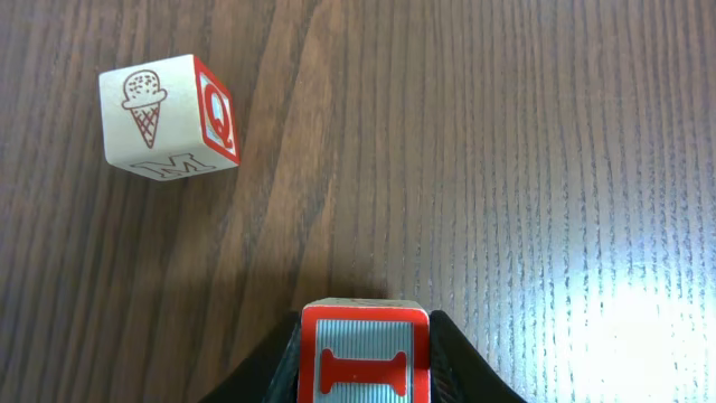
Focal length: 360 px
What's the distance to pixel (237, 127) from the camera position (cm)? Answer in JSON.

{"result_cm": 13.6}

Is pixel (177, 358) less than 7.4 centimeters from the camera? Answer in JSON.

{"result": false}

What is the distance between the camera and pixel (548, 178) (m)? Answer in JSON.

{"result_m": 0.127}

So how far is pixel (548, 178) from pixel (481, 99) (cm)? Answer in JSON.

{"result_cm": 3.7}

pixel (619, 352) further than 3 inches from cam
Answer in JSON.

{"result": true}

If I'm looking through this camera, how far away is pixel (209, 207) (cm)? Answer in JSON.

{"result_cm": 13.2}

